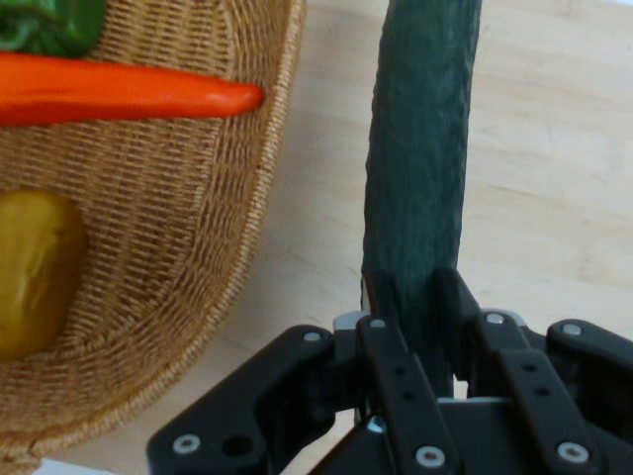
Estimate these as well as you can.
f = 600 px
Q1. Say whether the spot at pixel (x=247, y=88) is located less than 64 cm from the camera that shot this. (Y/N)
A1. Y

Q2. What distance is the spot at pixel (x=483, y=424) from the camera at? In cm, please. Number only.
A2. 11

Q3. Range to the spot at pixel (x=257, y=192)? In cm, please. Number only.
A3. 30

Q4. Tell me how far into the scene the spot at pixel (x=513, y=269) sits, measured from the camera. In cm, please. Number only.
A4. 37

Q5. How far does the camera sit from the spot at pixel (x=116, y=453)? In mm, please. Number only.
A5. 348

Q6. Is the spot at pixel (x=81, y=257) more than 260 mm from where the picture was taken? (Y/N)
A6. Y

